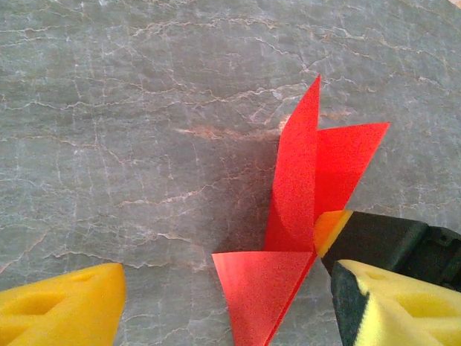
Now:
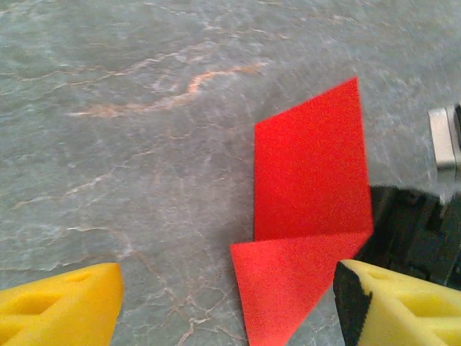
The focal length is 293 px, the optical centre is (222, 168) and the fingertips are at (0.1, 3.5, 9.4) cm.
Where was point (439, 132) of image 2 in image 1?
out of view
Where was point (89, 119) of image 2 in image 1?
[192, 137]
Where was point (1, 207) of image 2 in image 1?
[109, 203]
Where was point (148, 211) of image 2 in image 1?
[225, 233]
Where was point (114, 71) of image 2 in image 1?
[220, 97]
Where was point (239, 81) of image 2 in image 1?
[323, 125]
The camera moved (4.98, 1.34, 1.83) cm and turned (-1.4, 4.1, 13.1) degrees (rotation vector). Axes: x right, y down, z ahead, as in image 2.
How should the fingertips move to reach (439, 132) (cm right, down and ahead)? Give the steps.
In image 1: out of view, so can't triangulate
Depth ≈ 17.4 cm
Right of the camera ≈ 13.1 cm
Down from the camera ≈ -2.1 cm
From the fingertips = (right, down, depth) − fingertips = (13.1, -2.1, 17.4) − (0.1, 3.5, 9.4) = (13.0, -5.6, 8.0) cm
Would the fingertips close on that exact spot? no
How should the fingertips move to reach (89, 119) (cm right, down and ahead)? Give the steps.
In image 1: (192, 137)
Lens distortion: small
Corrected for the turn = (192, 137) rotated by (1.4, -4.1, -13.1) degrees = (164, 140)
Parallax in x = 164 − 89 = 75 px
Pixels from centre = 164 − 222 = -58 px
Depth = (focal length × move right − pixels from centre × move ahead) / parallax = (293 × 4.98 − (-58) × 1.83) / 75 = (1459.14 − (-106.14)) / 75 = 1565.28 / 75 = 20.9 cm
Right of the camera = (x − centre x) × depth / focal length = (89 − 222) × 20.9 / 293 = -9.5 cm
Down from the camera = (y − centre y) × depth / focal length = (119 − 168) × 20.9 / 293 = -3.5 cm
From the fingertips = (right, down, depth) − fingertips = (-9.5, -3.5, 20.9) − (0.1, 3.5, 9.4) = (-9.6, -7.0, 11.5) cm
Would the fingertips close on that exact spot? no
